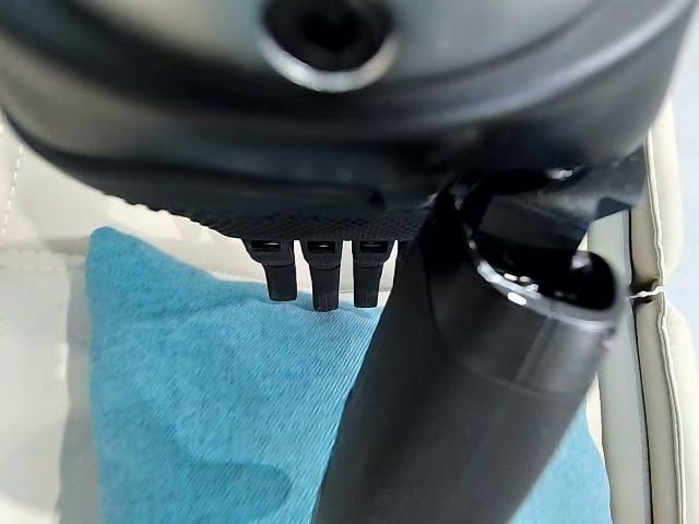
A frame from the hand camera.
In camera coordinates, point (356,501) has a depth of 75 mm.
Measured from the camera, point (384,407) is 67 mm away.
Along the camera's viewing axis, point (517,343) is 51 mm out.
